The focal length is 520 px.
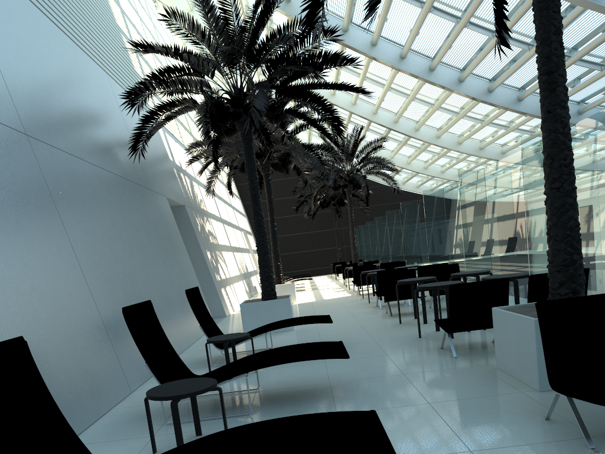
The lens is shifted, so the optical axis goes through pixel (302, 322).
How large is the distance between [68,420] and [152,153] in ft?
30.2

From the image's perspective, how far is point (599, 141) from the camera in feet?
19.8

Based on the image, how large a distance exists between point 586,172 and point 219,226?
14.9 meters

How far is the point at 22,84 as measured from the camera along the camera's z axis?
6.38m

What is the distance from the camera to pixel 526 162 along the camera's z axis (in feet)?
22.9

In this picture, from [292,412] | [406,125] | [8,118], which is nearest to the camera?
[292,412]

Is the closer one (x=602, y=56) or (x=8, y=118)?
(x=8, y=118)

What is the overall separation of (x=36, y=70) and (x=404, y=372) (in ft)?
20.8

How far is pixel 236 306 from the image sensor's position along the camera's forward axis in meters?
16.9

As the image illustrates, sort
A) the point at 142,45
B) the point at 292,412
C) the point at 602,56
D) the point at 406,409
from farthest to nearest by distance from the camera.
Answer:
the point at 602,56, the point at 142,45, the point at 292,412, the point at 406,409

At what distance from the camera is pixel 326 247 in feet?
115

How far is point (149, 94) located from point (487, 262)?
7261mm

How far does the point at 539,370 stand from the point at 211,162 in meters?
14.1

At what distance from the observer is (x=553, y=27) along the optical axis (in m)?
4.59

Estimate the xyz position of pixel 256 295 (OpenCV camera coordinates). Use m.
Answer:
(-2.00, -1.17, 22.24)

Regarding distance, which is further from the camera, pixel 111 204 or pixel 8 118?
pixel 111 204

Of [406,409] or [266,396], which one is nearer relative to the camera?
[406,409]

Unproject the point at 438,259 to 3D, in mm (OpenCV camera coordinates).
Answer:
(3367, -1566, 12792)

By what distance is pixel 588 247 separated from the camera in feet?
21.5

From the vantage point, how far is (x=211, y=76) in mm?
9544

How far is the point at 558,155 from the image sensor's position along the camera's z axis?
15.5 ft

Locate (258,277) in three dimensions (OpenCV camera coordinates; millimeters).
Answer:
(-2362, -2433, 27637)

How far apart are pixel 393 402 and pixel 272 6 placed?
29.4 feet
